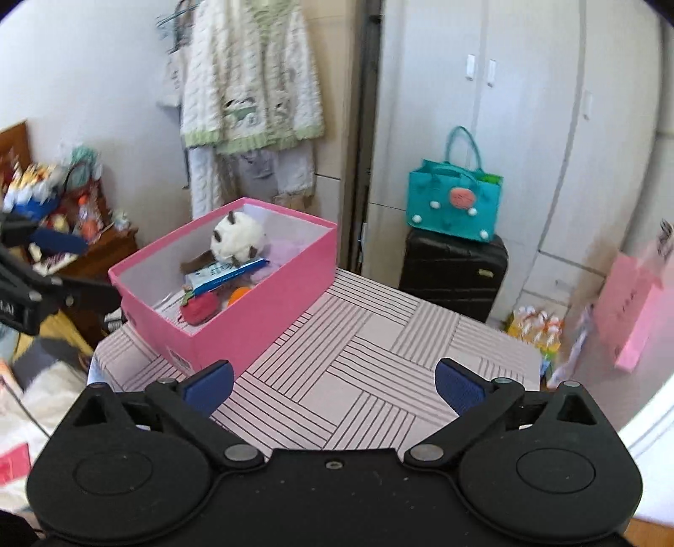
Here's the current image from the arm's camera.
The camera is separated from the spot at pixel 308,421 by 12.6 in.
In this photo, of the spot at pixel 583,294 and the spot at pixel 544,170, the one closer to the camera is the spot at pixel 544,170.
The image puts the spot at pixel 93,323 at a depth of 35.6 in.
The camera sees the spot at pixel 279,248 at a depth of 19.1 in.
The estimated depth of the spot at pixel 304,150 from the camera is 47.4 in.
The distance between the lens and the spot at pixel 322,90 is 42.2 in.
The real-world distance between the spot at pixel 322,90 and the spot at pixel 308,421 is approximately 47.7 in.
